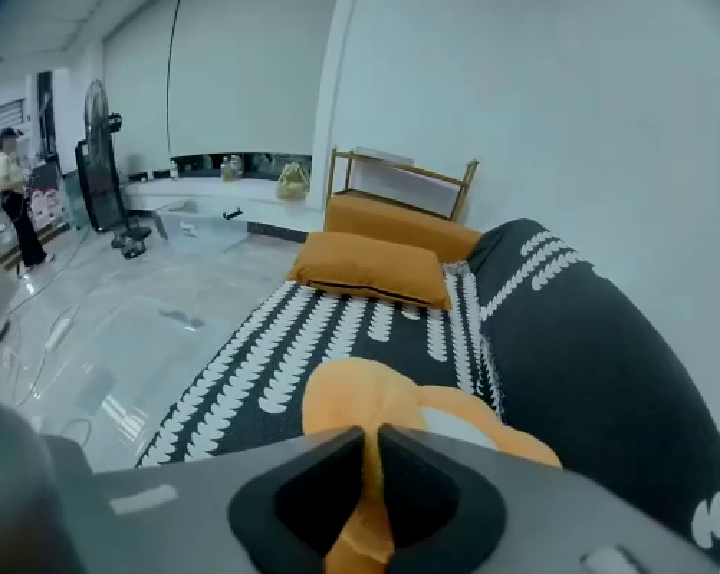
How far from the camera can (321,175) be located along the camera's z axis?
4.444 ft

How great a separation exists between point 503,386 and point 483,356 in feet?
0.329

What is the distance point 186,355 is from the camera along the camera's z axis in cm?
67.7

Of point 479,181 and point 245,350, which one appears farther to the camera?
point 479,181

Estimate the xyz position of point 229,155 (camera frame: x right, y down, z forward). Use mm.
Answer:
(-1108, -1148, 1607)

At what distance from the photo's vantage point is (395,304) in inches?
20.51

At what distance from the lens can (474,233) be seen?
0.681 m

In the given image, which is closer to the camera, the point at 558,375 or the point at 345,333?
the point at 558,375

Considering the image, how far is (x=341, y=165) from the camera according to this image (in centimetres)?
129.0

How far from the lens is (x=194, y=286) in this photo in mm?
1075

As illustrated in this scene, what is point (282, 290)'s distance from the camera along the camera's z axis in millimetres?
538

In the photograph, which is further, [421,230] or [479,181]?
[479,181]

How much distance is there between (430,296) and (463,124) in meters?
1.120

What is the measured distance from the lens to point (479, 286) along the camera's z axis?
0.609 meters

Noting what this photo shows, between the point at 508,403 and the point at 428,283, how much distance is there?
29.2cm

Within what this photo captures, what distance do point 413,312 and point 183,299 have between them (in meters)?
1.159

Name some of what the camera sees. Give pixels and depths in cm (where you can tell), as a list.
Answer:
- flower pillow (351, 389)
- sofa (345, 329): 42.8 cm

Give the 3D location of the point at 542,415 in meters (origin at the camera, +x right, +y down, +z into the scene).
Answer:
(0.278, 0.186, 0.230)
